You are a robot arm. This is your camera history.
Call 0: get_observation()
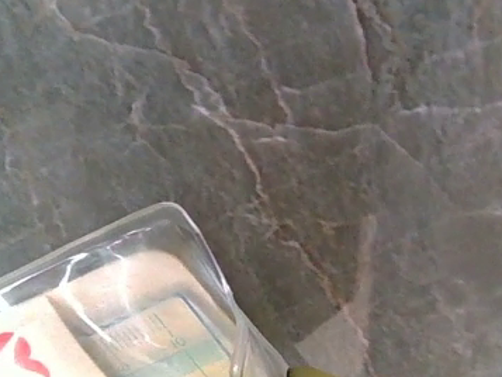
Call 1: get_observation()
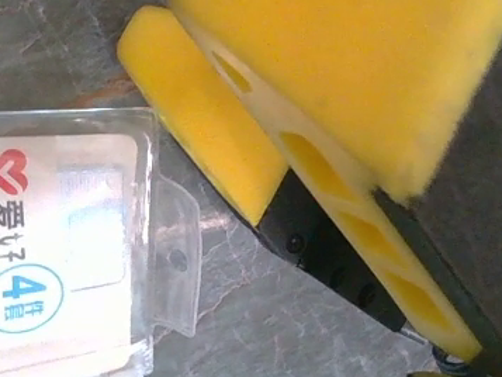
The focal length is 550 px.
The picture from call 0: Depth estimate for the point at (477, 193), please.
86 mm
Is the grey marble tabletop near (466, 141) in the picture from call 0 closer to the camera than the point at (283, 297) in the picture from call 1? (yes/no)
yes
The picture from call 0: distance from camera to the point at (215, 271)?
90 mm
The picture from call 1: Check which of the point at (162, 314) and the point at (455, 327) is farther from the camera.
the point at (162, 314)
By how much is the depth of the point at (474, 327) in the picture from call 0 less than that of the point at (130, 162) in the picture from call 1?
69 mm
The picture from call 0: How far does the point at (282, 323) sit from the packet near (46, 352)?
40 mm
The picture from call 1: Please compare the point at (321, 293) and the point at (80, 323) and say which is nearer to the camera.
the point at (80, 323)
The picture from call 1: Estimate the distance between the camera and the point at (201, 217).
184 mm
